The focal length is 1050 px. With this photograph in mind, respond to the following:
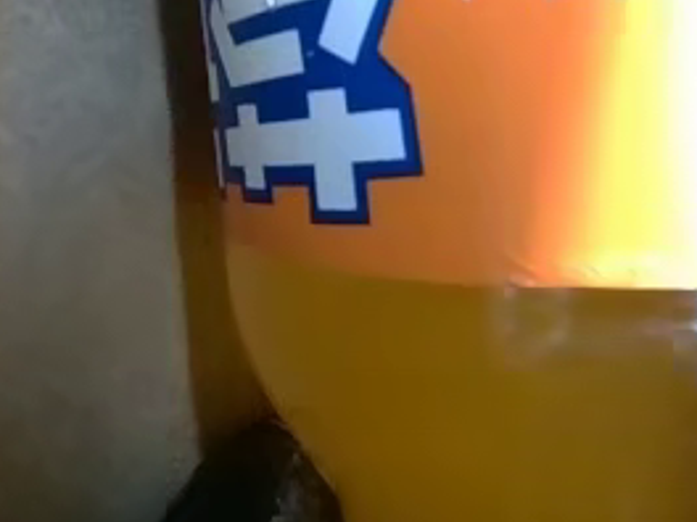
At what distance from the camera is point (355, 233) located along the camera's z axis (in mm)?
70

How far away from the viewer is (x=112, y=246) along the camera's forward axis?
0.080 metres

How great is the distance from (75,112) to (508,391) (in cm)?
3.6

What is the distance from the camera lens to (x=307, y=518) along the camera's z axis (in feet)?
0.273

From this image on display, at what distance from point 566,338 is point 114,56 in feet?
0.125

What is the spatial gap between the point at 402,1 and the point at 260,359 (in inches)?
1.21

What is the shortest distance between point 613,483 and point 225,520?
0.093 feet

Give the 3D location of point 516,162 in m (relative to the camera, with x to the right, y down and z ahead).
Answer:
(0.010, -0.006, 0.064)

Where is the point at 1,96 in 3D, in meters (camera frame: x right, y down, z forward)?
(-0.022, -0.010, 0.071)

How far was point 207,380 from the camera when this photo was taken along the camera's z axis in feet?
0.292

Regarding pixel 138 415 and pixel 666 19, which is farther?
pixel 138 415

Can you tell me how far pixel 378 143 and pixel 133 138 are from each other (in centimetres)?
2.3

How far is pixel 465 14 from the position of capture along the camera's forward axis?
6.4 centimetres

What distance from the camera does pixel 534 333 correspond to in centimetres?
6.6

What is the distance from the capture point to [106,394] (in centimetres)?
8.0

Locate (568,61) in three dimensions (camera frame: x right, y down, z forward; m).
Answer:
(0.013, -0.012, 0.062)

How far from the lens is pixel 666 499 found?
0.229 feet

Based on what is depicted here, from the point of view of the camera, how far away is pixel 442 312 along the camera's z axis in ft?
0.223
